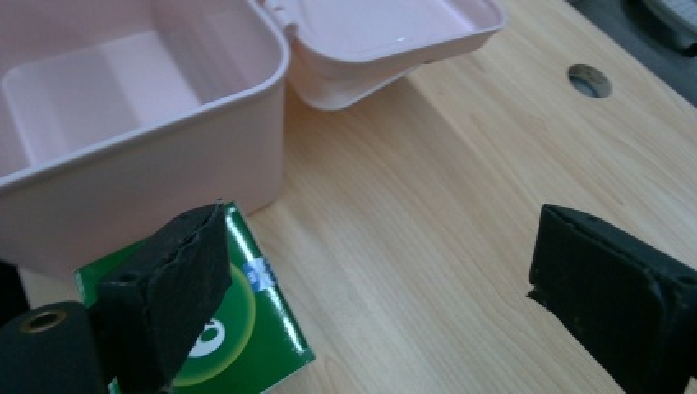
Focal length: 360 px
[request] Can you tell how far the point at (x=436, y=375) is from the camera? A rough figure will do. Reply in plain English.
[reply] The camera sees the point at (x=436, y=375) at a depth of 228 millimeters.
[request] Who's closer to the camera, the point at (x=51, y=145) or the point at (x=696, y=187)? Reply in plain English.
[reply] Between the point at (x=51, y=145) and the point at (x=696, y=187), the one closer to the camera is the point at (x=51, y=145).
[request] depth from camera for the point at (x=83, y=64)
A rough figure will do. Reply in plain English.
[reply] The point at (x=83, y=64) sits 293 millimeters from the camera.
[request] Between the point at (x=610, y=109) and the point at (x=650, y=41), which is at greater depth? Reply in plain English.
[reply] Of the point at (x=610, y=109) and the point at (x=650, y=41), the one sitting further away is the point at (x=650, y=41).
[request] How far away from the viewer does the point at (x=418, y=36) sit? A rough figure will do. Reply in plain English.
[reply] The picture puts the point at (x=418, y=36) at a depth of 244 millimeters.
[request] The point at (x=650, y=41) from the point at (x=696, y=187), distance? A rough figure will do. Reply in plain English.
[reply] Between the point at (x=650, y=41) and the point at (x=696, y=187), the distance is 1638 millimeters.
[request] Give an estimate of the distance between the point at (x=83, y=64) and the point at (x=418, y=36). A rough figure will do. Reply in plain English.
[reply] Straight-line distance, the point at (x=83, y=64) to the point at (x=418, y=36): 272 millimeters.
